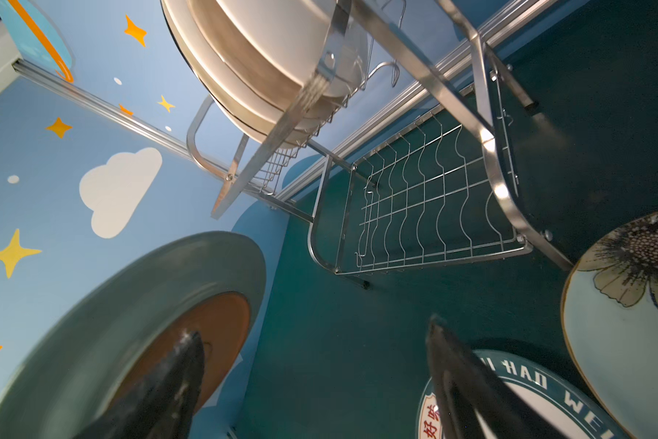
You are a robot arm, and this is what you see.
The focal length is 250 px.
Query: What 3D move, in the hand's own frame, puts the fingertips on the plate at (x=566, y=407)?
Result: Right by 231 mm, down by 162 mm, forward by 62 mm
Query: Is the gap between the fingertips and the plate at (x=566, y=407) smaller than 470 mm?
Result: Yes
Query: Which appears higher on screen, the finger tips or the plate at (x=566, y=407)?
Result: The finger tips
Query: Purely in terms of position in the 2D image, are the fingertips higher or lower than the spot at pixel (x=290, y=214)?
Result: Lower
